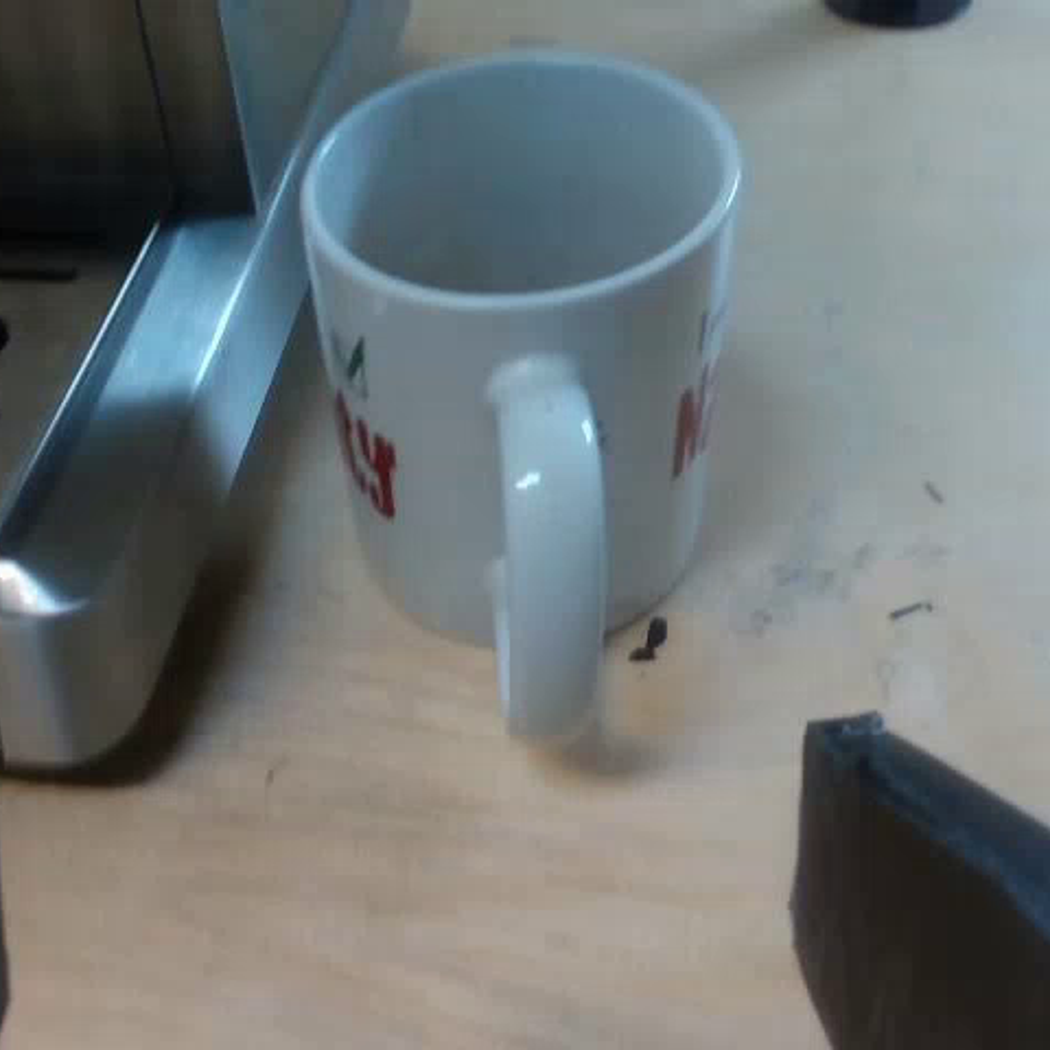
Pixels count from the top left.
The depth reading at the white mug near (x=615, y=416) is 25 cm.
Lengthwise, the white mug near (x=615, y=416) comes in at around 12 cm.
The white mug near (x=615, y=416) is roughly 8 cm across.
